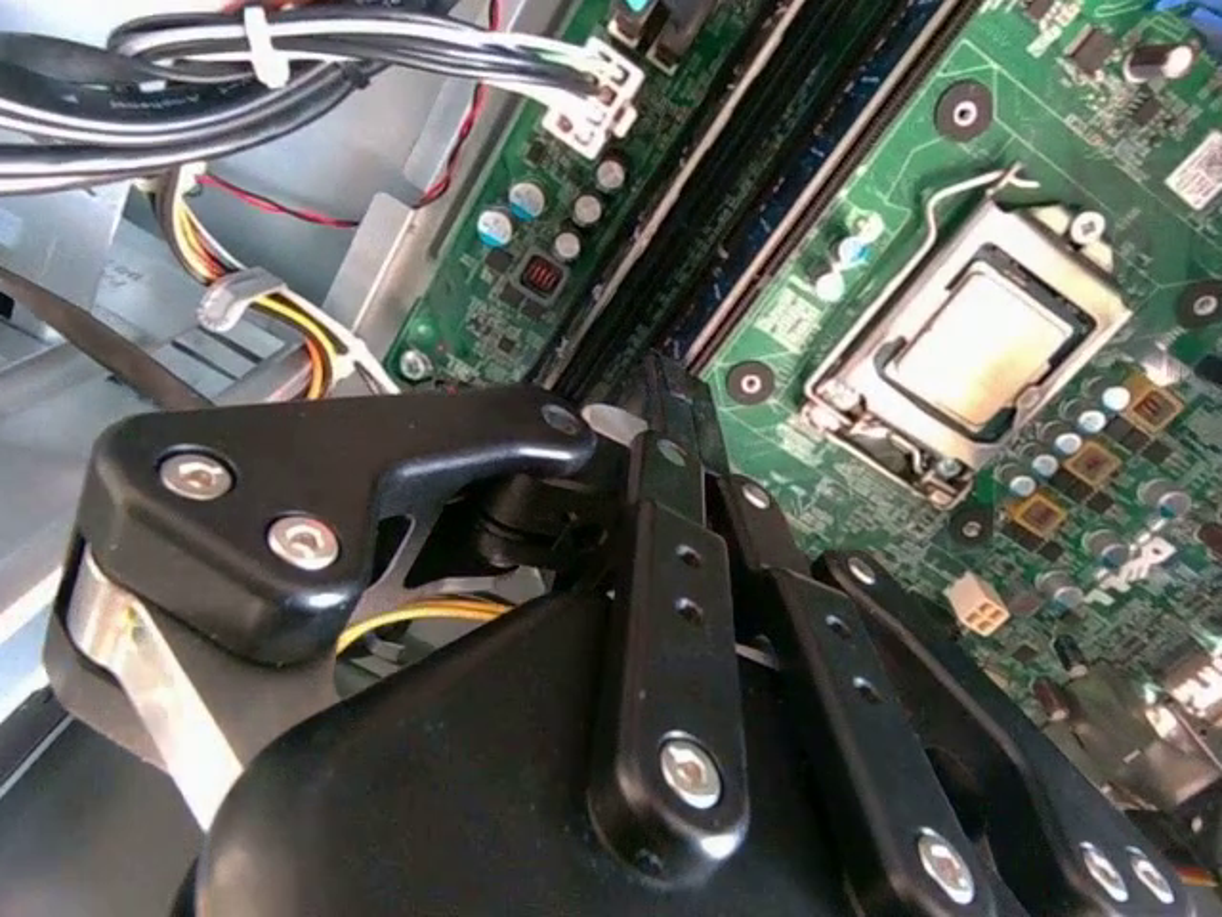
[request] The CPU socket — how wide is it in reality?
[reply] 7 cm
